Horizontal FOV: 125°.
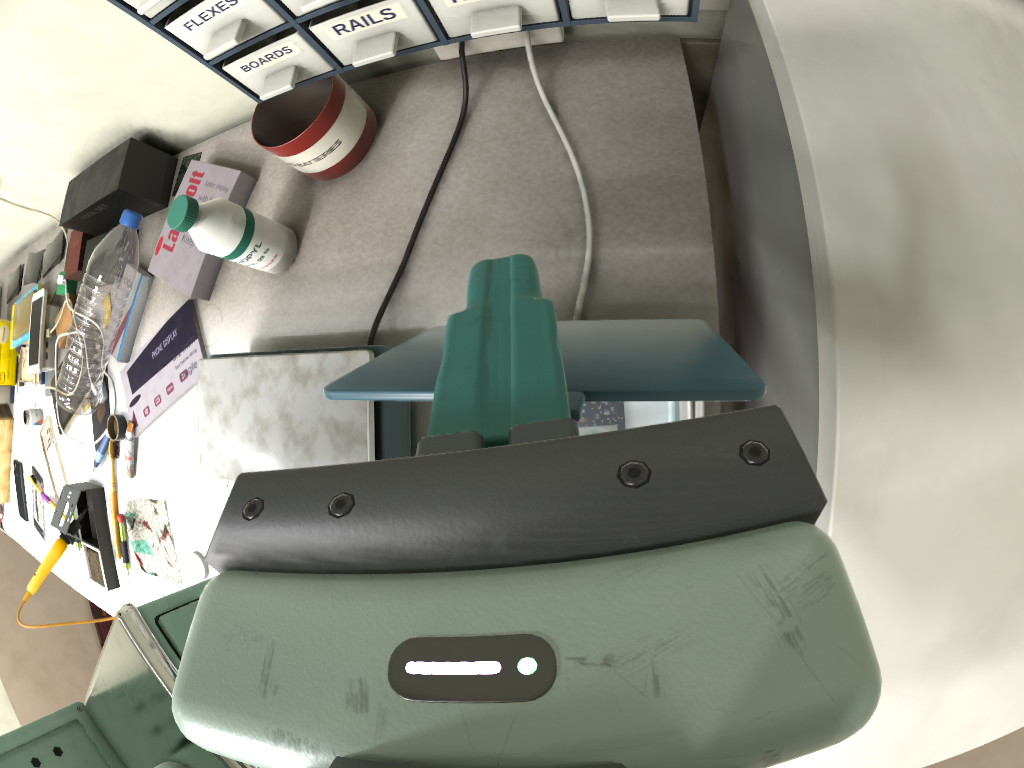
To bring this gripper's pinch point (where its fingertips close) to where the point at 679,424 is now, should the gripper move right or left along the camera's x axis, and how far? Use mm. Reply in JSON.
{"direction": "right", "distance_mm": 26}

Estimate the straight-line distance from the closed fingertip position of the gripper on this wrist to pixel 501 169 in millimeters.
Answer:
278

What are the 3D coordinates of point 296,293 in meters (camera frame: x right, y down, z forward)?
(-0.213, -0.090, 0.426)

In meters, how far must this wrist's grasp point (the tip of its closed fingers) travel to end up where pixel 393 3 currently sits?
0.194

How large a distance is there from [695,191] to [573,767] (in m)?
0.391

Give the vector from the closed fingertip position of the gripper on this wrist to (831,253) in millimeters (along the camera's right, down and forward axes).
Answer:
(159, -35, 38)

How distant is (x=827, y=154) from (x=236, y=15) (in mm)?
334

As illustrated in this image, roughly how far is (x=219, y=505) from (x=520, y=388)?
19.97 inches

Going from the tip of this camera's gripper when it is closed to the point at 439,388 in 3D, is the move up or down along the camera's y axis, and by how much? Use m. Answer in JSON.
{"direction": "down", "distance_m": 0.030}

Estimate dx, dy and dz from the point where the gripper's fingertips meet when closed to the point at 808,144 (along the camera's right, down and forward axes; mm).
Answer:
(158, -97, 40)

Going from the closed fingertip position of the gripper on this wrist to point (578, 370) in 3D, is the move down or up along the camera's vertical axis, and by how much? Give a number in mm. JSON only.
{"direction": "down", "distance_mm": 24}

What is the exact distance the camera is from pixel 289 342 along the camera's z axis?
1.398ft

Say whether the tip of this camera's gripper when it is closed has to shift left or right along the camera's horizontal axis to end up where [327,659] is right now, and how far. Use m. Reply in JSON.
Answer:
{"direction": "left", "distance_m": 0.022}

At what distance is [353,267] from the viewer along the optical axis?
1.346 feet

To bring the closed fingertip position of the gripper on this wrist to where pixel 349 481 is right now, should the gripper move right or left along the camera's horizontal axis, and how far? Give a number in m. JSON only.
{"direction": "left", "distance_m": 0.025}

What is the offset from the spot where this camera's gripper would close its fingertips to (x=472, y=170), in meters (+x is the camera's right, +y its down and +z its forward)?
(-0.034, -0.160, 0.235)

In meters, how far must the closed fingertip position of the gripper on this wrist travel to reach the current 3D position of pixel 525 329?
0.046

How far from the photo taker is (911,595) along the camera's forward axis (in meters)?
0.172

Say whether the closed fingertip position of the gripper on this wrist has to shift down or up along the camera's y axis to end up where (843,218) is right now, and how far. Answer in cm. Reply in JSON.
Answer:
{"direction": "up", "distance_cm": 5.5}

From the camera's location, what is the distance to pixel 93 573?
1.651 feet
